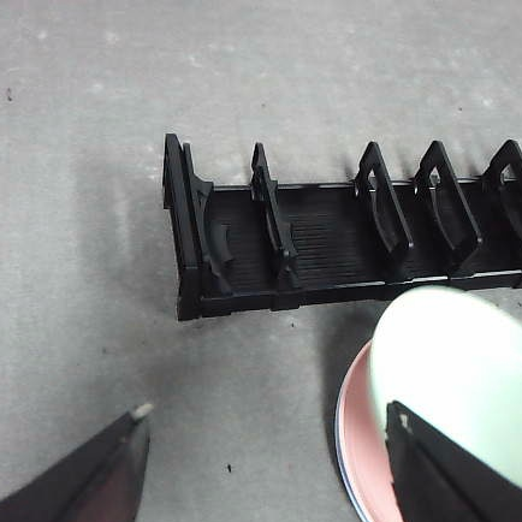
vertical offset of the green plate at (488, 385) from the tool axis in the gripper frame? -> 0.130 metres down
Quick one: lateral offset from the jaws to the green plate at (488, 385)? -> 0.156 metres to the right
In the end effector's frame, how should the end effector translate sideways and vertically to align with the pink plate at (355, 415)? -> 0.062 metres to the right and 0.153 metres down
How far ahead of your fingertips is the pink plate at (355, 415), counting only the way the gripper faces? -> Approximately 0.233 metres
